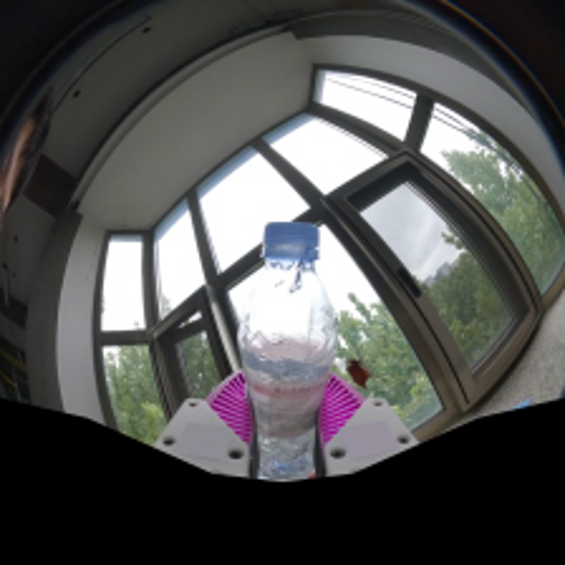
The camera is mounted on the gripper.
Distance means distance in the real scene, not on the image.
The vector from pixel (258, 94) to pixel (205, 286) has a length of 4.9ft.
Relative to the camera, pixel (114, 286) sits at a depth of 4.5ft.
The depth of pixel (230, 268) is 3.9ft.
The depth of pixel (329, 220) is 3.3ft.
